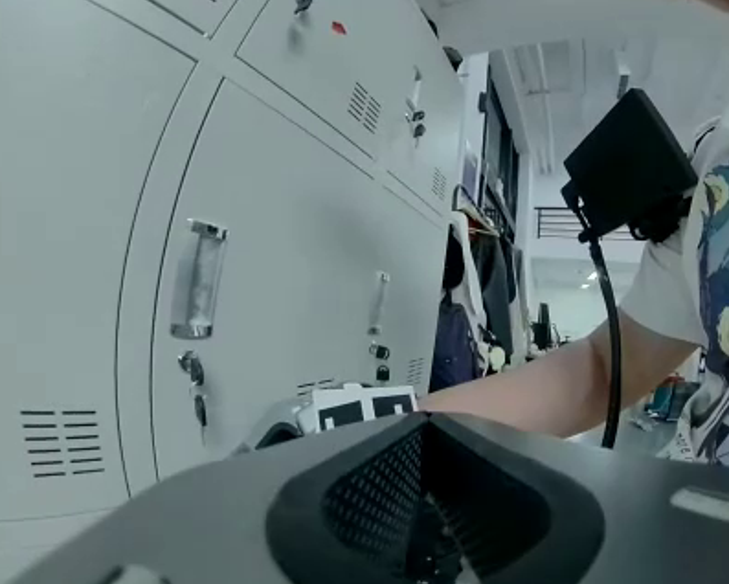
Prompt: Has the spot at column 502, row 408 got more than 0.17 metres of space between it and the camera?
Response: yes

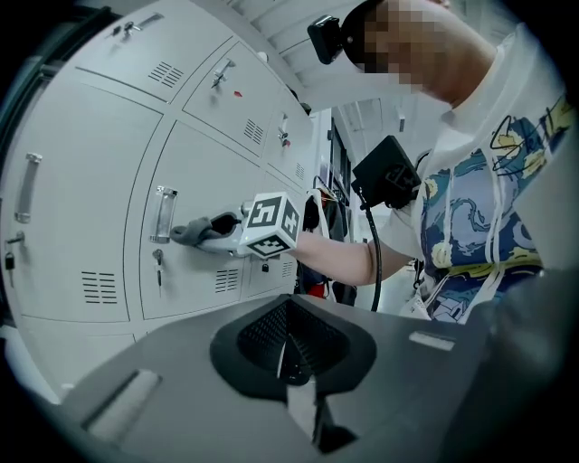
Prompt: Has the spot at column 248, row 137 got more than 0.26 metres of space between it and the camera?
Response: yes

